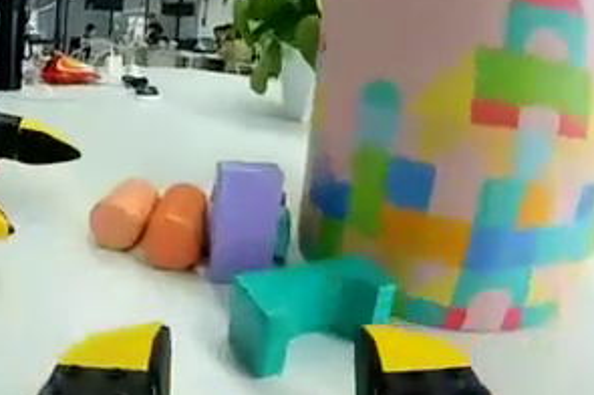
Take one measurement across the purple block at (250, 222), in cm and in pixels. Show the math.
True size ~ 3.1 cm
Endpoints: (210, 217), (276, 226)
Size in the image = sqrt((276 - 210)**2 + (226 - 217)**2) = 67 px
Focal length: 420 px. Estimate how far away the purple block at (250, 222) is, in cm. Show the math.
Distance = focal length * true size / size in the image = 420 * 3.1 / 67 = 19.4 cm
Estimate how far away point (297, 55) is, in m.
0.675
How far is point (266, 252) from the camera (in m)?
0.198
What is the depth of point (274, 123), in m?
0.647
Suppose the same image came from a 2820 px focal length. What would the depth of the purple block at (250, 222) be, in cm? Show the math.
Distance = focal length * true size / size in the image = 2820 * 3.1 / 67 = 130.5 cm
